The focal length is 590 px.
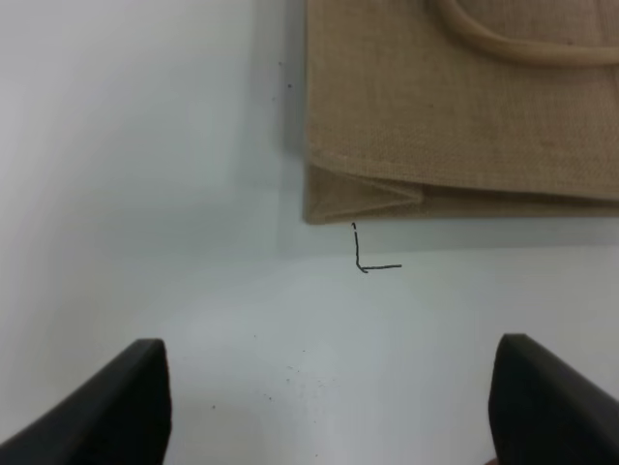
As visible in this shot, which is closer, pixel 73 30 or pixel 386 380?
pixel 386 380

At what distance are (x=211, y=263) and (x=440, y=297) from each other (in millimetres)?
151

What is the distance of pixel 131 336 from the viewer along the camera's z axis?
14.26 inches

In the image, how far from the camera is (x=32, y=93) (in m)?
0.468

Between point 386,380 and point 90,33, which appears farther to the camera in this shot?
point 90,33

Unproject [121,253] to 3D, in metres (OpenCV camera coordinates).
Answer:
(-0.124, 0.016, 0.393)

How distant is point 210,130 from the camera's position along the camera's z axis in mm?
450

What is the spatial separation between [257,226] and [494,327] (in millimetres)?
168

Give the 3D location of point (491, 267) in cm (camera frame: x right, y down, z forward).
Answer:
(12.1, 2.6, 39.0)

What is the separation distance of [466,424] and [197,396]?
0.155 m

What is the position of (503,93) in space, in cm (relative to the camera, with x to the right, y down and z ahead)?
(13.9, -9.6, 42.2)

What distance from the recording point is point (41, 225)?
1.325 ft

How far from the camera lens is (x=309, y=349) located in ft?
1.177

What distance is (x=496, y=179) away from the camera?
377mm

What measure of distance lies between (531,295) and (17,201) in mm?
352

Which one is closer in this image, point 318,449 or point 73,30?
point 318,449

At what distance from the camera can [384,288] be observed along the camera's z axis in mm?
381

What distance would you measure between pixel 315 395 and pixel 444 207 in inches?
5.62

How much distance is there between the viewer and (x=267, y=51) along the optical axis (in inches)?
19.51

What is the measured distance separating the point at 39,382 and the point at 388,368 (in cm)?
20.5

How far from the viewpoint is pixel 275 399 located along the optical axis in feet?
1.123
